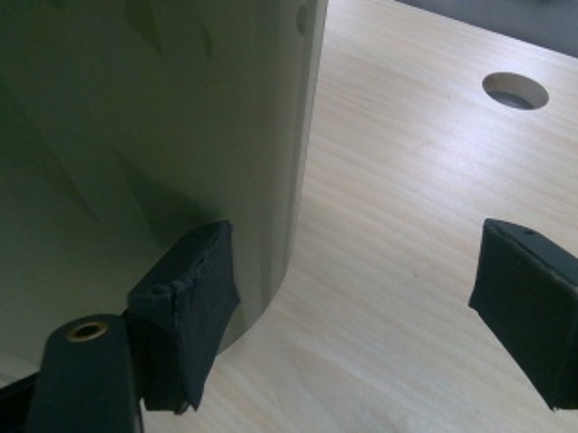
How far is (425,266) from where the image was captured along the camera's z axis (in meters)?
0.195

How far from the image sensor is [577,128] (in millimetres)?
263

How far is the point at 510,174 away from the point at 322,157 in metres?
0.118

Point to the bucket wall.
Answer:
(118,136)

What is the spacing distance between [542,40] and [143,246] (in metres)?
2.065

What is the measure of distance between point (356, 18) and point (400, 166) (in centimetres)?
19.7

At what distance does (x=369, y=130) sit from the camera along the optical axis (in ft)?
0.859

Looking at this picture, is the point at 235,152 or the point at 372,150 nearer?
the point at 235,152

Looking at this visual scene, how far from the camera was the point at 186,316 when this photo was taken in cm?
6.9

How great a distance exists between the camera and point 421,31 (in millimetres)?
349

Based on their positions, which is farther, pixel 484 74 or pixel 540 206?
pixel 484 74

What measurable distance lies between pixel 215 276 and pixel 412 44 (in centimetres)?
32.4

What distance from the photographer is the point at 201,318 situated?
7.6 cm

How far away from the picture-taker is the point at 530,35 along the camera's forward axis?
65.09 inches

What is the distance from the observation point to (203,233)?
91 mm

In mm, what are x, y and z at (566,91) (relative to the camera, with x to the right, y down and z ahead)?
(218, -99, 292)

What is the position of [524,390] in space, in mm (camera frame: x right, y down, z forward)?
(99, 73, 157)
